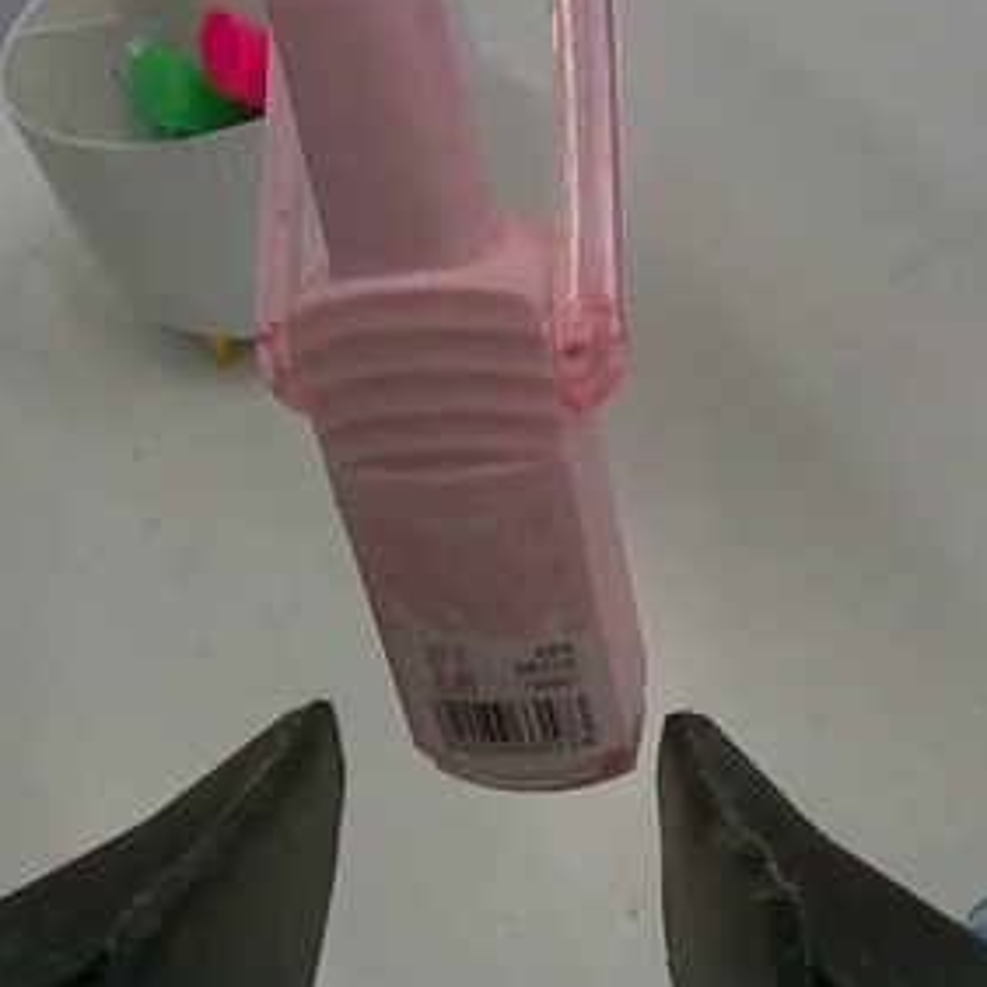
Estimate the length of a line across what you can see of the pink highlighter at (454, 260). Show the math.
Actual size ≈ 2.6 cm
Edge pixels: (260, 270), (613, 252)
Apparent size = √((613 − 260)² + (270 − 252)²) = 353 px
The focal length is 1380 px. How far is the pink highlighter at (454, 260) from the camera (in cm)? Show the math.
Distance = focal length × actual size / apparent size = 1380 × 2.6 / 353 = 10.2 cm
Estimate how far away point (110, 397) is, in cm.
47.2
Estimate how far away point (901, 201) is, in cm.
46.0
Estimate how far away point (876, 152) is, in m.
0.48
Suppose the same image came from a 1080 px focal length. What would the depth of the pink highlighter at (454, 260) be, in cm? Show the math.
Distance = focal length × actual size / apparent size = 1080 × 2.6 / 353 = 8.0 cm
